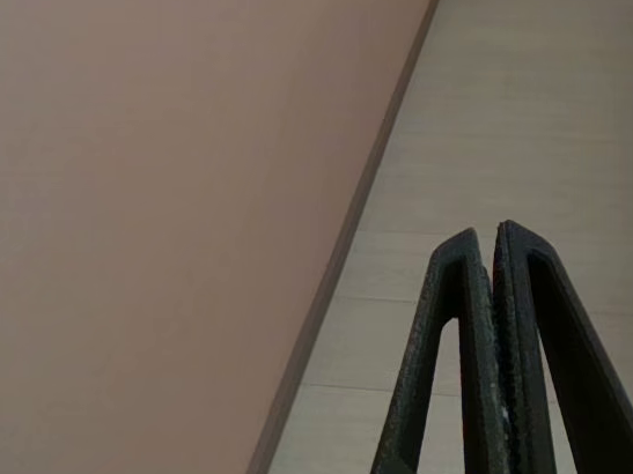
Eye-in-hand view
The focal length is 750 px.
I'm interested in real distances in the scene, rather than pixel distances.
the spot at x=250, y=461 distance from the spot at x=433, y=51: 151.3 cm.
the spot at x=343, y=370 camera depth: 109.3 cm.
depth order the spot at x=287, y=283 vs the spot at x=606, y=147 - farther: The spot at x=606, y=147.
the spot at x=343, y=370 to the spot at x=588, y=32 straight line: 155.0 cm.
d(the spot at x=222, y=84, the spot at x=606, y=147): 106.6 cm.
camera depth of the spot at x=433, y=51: 214.1 cm.
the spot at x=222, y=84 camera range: 80.3 cm.
